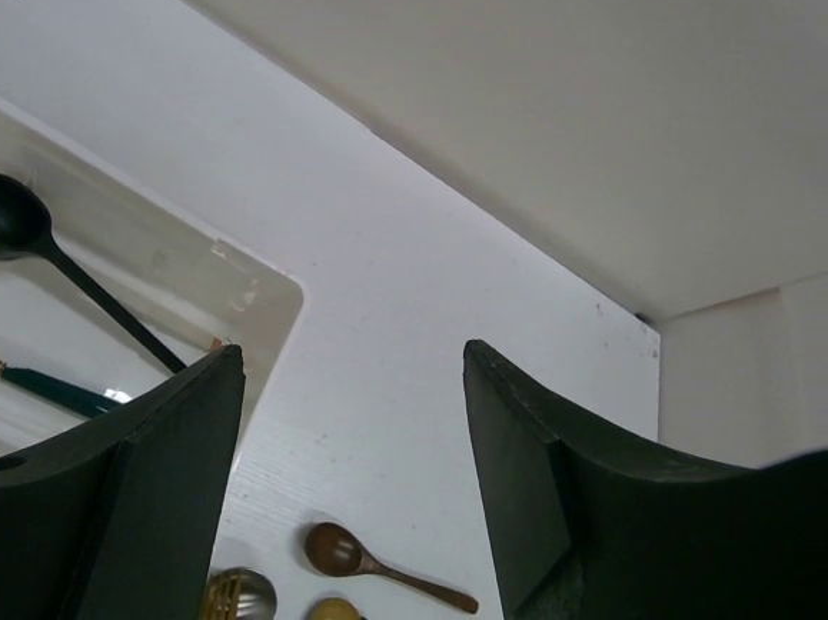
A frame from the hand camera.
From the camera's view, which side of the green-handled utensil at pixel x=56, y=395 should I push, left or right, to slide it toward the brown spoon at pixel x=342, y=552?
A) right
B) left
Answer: B
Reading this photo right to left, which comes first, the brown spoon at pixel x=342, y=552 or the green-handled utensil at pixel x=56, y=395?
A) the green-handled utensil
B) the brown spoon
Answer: B
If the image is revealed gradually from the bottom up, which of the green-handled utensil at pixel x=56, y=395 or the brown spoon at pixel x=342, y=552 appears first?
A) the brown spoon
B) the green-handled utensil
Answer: A
